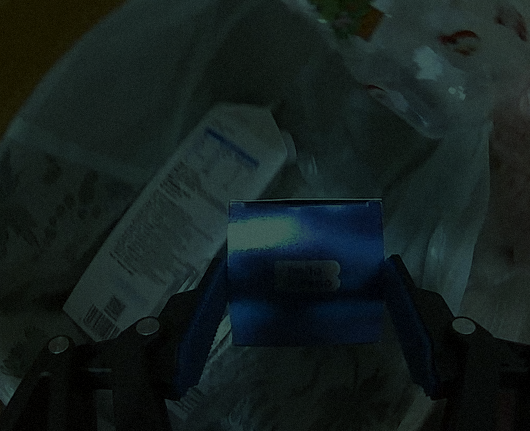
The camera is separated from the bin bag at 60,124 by 118 mm.
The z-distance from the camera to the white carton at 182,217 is 209 mm.
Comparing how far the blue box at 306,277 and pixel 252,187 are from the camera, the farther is pixel 252,187.
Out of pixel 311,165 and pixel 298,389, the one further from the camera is pixel 311,165.
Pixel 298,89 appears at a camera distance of 199 mm.
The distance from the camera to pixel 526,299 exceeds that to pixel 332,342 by 190 mm.
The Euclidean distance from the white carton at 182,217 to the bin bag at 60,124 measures 105 mm.
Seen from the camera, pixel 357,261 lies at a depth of 117 mm.
